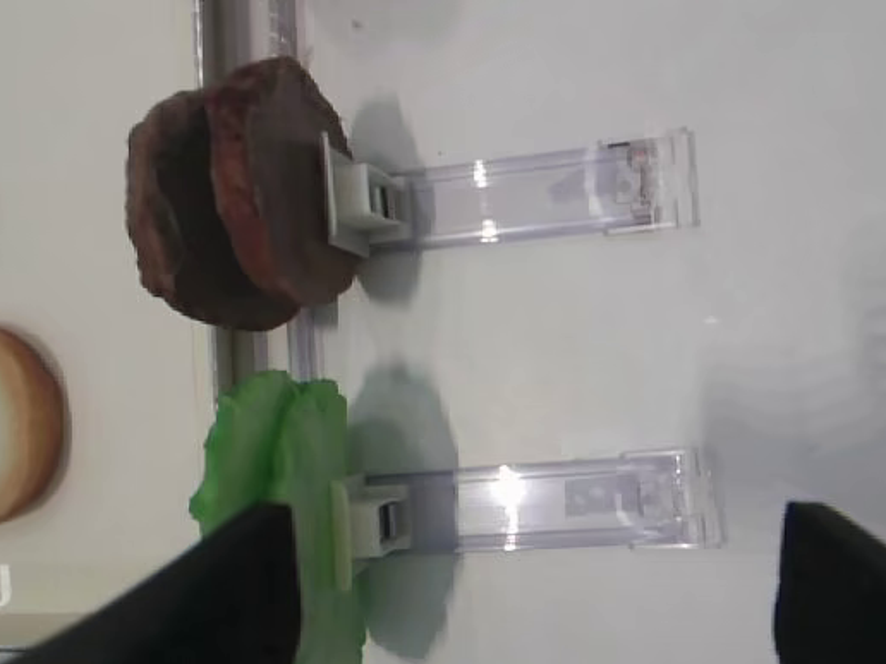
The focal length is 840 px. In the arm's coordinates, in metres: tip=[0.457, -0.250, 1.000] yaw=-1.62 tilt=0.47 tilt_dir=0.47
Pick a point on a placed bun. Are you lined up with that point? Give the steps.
Placed bun: at (24, 407)
Spot straight below the gripper: (664, 463)
Offset right in the picture ≈ -0.279 m
Offset up in the picture ≈ 0.019 m
Picture right, in the arm's axes = (cos(yaw), sin(yaw)) = (cos(-1.62), sin(-1.62)) = (-0.049, -0.999)
Picture up, in the arm's axes = (-sin(yaw), cos(yaw)) = (0.999, -0.049)
Move = offset right × picture right + offset up × picture up = -0.279 × (-0.049, -0.999) + 0.019 × (0.999, -0.049) = (0.033, 0.278) m
Target = tip + move = (0.457, -0.250) + (0.033, 0.278) = (0.490, 0.028) m
Length of the move = √(0.033² + 0.278²) = 0.280 m
Lined up (within 0.02 m)? 0.280 ≥ 0.02, so no
